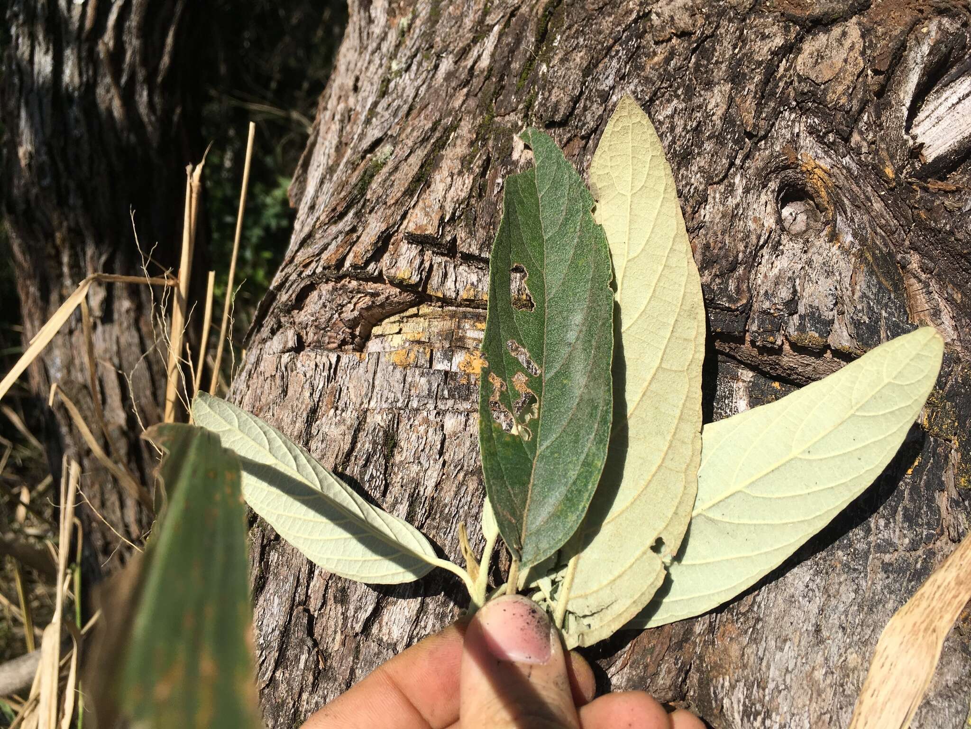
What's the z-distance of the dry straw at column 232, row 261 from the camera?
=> 22.8cm
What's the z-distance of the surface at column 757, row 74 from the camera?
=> 18.3cm
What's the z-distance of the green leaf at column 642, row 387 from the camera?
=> 16.4cm
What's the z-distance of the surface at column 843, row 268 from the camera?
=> 17.5cm
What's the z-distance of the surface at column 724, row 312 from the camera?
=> 17.6cm
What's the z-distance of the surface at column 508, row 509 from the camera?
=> 15.9cm
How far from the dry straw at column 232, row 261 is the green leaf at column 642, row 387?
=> 11.9cm
